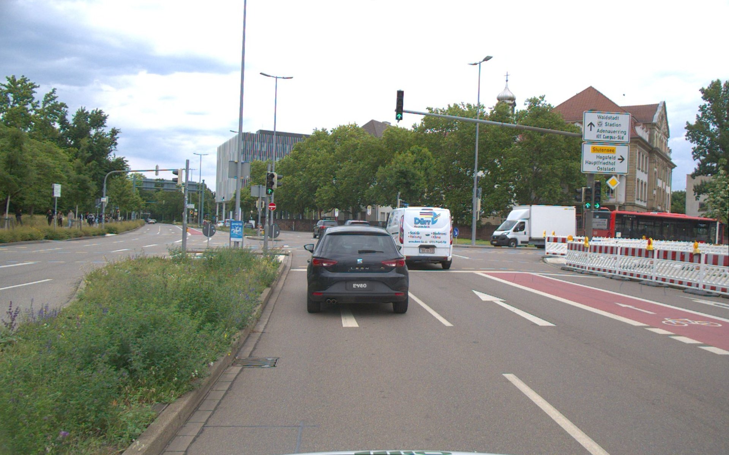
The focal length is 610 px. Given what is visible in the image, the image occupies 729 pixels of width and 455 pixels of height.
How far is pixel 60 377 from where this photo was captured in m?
4.39

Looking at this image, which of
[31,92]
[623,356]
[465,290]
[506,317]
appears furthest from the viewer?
[31,92]

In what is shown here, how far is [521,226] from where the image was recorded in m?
45.8

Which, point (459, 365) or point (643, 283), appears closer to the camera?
point (459, 365)

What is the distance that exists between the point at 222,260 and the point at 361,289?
6639 mm

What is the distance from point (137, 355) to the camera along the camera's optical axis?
5008 millimetres

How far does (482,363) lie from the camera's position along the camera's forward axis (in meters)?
7.03

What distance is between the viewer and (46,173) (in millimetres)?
49574

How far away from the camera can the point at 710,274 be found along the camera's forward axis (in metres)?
20.3

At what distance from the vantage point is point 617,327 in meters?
9.64

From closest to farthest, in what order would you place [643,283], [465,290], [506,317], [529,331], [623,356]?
[623,356] < [529,331] < [506,317] < [465,290] < [643,283]

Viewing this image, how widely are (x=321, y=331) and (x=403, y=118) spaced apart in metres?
15.9

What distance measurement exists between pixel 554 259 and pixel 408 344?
2327 cm

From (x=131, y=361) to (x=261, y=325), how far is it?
4420 mm

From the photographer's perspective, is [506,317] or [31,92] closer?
[506,317]

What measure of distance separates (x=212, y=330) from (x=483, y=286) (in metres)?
10.8

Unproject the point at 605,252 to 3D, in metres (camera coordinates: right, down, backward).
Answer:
(8.16, 0.94, -21.24)

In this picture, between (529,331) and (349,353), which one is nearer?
(349,353)

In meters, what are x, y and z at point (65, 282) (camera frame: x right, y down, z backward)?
(-7.02, 1.28, -14.12)

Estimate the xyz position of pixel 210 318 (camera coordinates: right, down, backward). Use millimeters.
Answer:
(-1745, 992, -6706)

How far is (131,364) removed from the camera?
16.1ft

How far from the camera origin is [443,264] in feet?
65.6

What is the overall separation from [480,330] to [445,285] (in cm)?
638
